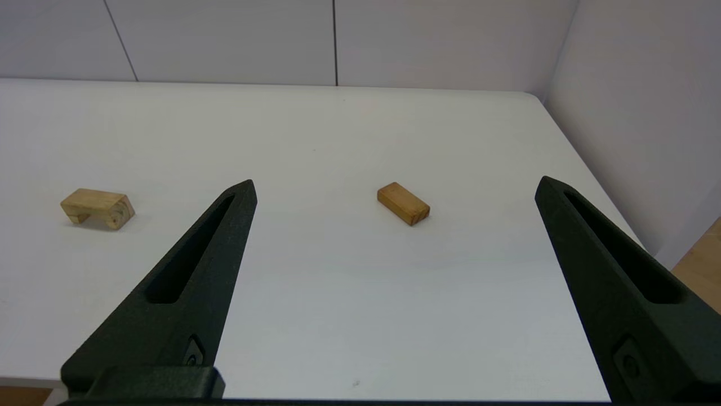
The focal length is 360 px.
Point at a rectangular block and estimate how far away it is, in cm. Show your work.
Position in the image: (403, 204)
Opposite edges: (382, 187), (423, 219)
Size in the image = sqrt((423 - 382)**2 + (219 - 187)**2) = 52 px
True size ~ 6.5 cm
Distance = focal length * true size / size in the image = 360 * 6.5 / 52 = 45.0 cm
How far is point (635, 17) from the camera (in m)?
0.480
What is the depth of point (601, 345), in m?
0.087
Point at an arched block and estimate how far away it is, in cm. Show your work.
Position in the image: (97, 208)
Opposite edges: (95, 219), (100, 190)
Size in the image = sqrt((100 - 95)**2 + (219 - 190)**2) = 29 px
True size ~ 3.4 cm
Distance = focal length * true size / size in the image = 360 * 3.4 / 29 = 42.2 cm
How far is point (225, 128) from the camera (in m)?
0.602
